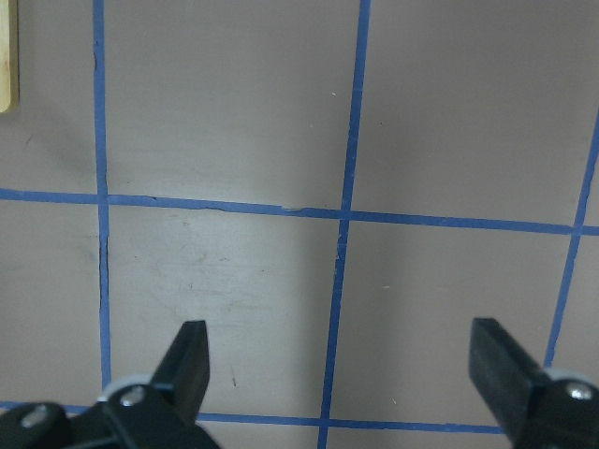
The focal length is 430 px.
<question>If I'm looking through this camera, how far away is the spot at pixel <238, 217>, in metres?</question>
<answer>0.435</answer>
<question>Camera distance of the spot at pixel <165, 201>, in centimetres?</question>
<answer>43.1</answer>
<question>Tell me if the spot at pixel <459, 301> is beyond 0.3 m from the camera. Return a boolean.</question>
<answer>True</answer>
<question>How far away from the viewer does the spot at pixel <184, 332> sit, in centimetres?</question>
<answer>12.5</answer>
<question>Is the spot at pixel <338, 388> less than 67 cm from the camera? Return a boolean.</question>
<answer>True</answer>
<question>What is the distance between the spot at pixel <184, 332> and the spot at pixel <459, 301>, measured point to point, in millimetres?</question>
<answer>388</answer>
